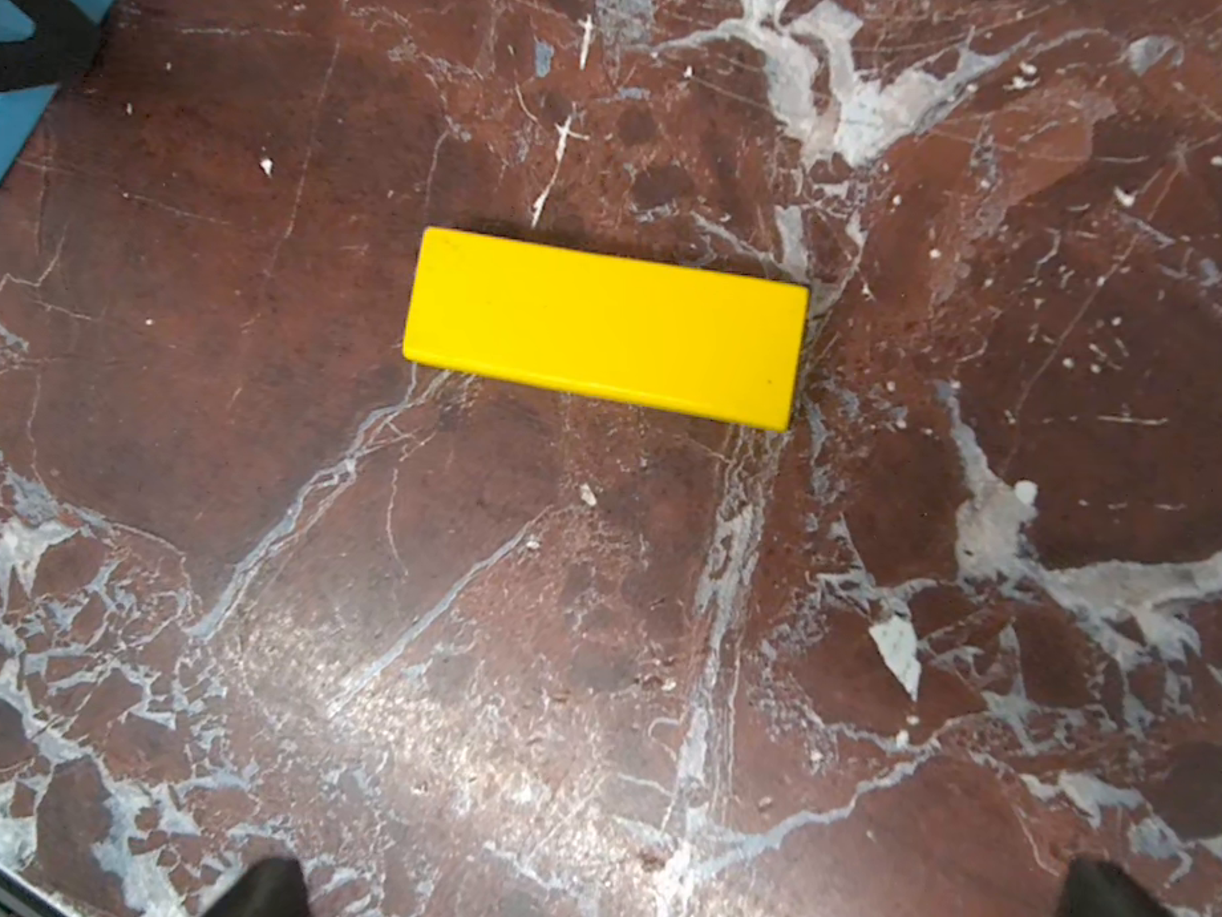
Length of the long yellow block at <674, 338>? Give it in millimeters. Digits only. 90
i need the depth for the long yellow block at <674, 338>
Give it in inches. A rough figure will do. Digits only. 8
